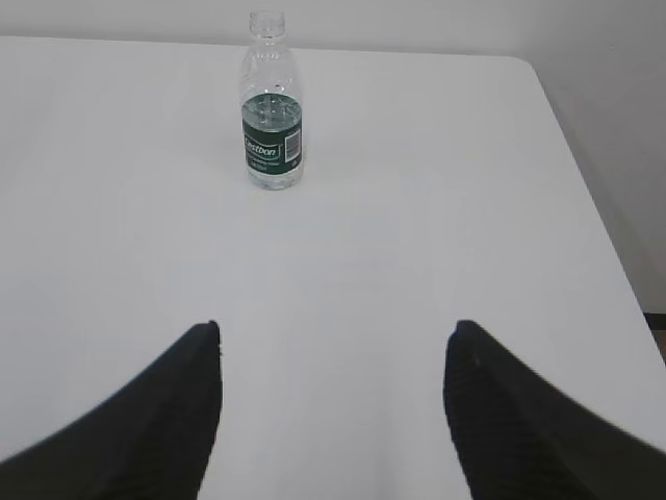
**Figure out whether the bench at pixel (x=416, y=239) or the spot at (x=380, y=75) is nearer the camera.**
the bench at pixel (x=416, y=239)

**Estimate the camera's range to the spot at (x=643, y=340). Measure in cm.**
42.8cm

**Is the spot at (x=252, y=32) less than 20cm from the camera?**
no

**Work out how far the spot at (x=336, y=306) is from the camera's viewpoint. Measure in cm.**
43.5cm

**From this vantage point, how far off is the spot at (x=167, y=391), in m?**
0.087m

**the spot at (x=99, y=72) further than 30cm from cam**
yes

